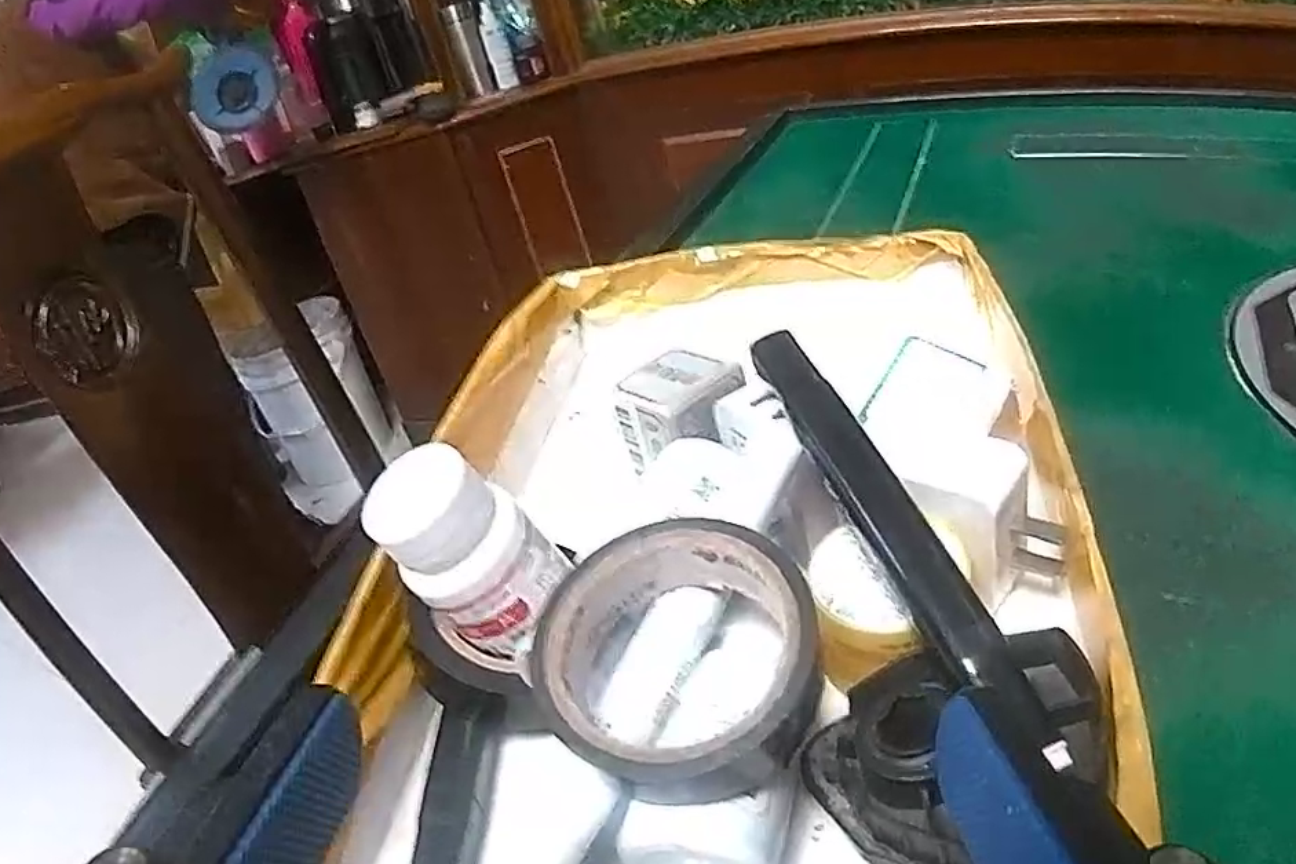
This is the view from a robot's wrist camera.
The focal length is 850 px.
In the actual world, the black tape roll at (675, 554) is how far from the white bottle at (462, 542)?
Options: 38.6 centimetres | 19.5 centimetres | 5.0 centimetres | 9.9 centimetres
5.0 centimetres
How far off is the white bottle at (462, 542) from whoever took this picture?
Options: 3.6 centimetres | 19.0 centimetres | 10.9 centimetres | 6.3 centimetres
19.0 centimetres
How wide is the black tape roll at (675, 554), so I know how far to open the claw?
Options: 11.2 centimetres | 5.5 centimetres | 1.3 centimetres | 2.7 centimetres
5.5 centimetres
